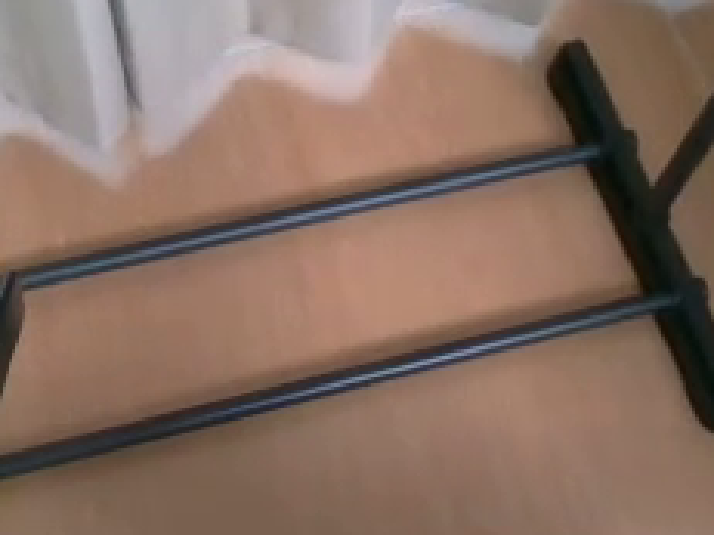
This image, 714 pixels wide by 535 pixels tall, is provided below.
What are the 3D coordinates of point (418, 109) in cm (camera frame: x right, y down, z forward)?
(5.9, -15.6, 103.1)

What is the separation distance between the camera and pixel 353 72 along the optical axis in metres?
1.030

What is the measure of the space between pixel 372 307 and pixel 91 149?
306 mm

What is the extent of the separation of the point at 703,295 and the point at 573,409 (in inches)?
6.17

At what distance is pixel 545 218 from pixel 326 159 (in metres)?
0.217

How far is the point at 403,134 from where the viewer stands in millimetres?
1014

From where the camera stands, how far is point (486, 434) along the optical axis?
2.836 feet

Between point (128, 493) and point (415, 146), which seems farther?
point (415, 146)

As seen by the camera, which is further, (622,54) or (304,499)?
(622,54)

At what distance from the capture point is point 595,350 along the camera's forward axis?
91.0 cm

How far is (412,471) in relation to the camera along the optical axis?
0.843 m

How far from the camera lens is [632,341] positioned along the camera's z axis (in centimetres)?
91.6

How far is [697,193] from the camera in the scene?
3.284 ft

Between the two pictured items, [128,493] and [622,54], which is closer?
[128,493]

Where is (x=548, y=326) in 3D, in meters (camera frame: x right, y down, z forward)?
(0.167, 0.053, 0.902)

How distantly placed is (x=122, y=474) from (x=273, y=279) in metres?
0.223

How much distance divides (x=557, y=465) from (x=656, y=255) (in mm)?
217

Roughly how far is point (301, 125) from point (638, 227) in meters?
0.337

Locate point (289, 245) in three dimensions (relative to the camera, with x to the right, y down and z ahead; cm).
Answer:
(-6.5, -1.9, 94.2)

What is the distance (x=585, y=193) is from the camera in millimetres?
991

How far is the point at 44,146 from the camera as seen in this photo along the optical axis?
979 millimetres
